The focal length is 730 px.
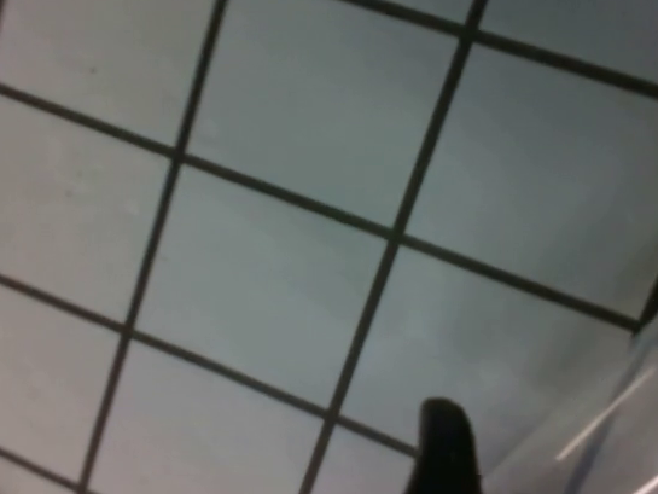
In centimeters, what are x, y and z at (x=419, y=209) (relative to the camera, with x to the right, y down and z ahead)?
(2.0, -0.8, 16.4)

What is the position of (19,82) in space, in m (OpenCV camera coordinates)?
(-0.076, -0.040, 0.181)

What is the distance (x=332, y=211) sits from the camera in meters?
0.168

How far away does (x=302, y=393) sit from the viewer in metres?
0.175

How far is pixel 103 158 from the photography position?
7.04 inches

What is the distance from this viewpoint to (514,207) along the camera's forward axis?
6.26 inches

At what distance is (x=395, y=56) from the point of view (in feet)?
0.528

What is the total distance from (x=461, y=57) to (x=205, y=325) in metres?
0.086

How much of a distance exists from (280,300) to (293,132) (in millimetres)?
40

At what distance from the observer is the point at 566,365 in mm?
161

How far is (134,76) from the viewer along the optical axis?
174 mm

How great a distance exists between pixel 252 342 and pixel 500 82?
83mm

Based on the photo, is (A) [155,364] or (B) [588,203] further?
(A) [155,364]

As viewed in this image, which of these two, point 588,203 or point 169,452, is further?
point 169,452

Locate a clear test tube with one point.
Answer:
[616, 436]

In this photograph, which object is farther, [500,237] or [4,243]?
[4,243]

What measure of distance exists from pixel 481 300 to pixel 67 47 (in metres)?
0.115

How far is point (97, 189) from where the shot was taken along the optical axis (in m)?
0.180
